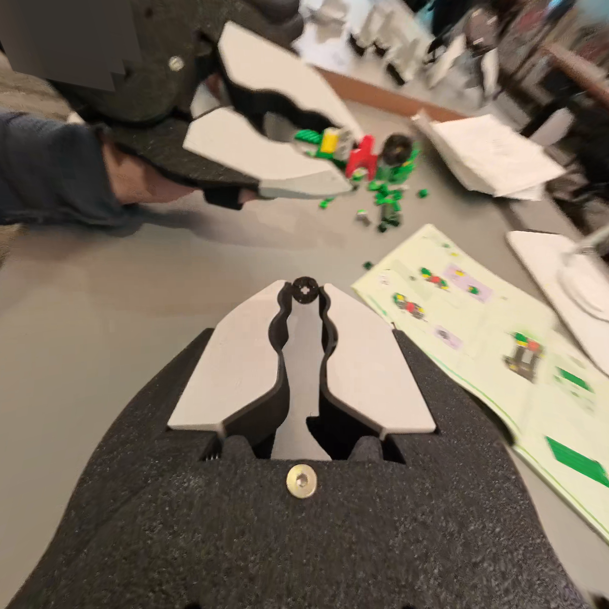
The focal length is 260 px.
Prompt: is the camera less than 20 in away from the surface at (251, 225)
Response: Yes.

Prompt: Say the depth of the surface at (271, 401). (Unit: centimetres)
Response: 6.9 cm.

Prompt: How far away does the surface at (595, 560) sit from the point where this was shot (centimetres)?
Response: 18.6 cm.

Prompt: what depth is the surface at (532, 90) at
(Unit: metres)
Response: 3.543 m.

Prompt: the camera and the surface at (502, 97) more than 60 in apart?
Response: Yes.

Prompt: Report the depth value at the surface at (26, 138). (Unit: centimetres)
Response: 14.6 cm.

